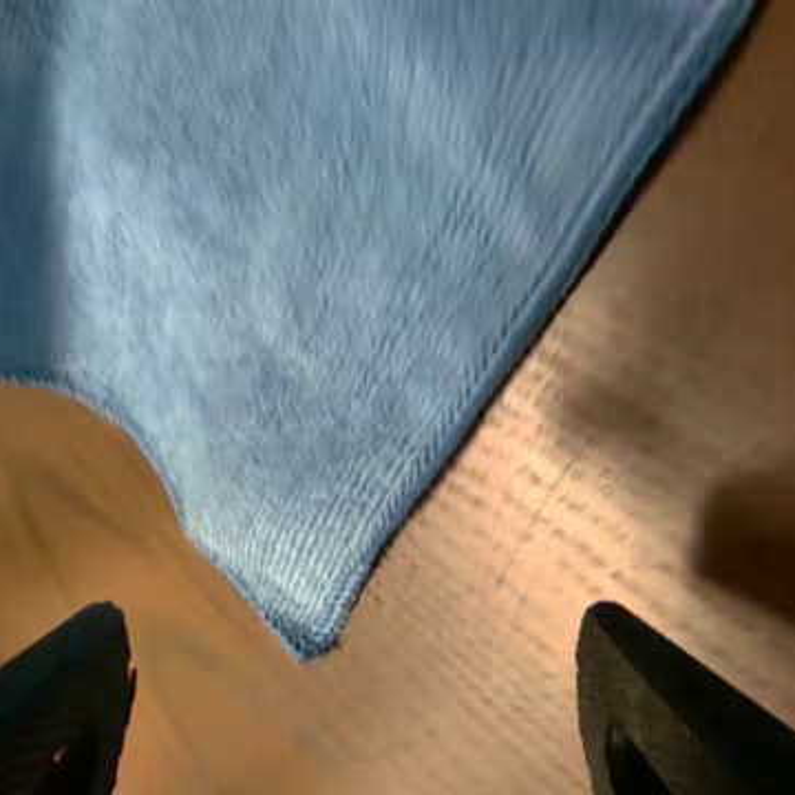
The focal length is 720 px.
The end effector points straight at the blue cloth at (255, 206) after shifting 0.02 m to the left and 0.05 m up.
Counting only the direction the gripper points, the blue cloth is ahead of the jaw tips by 0.07 m.
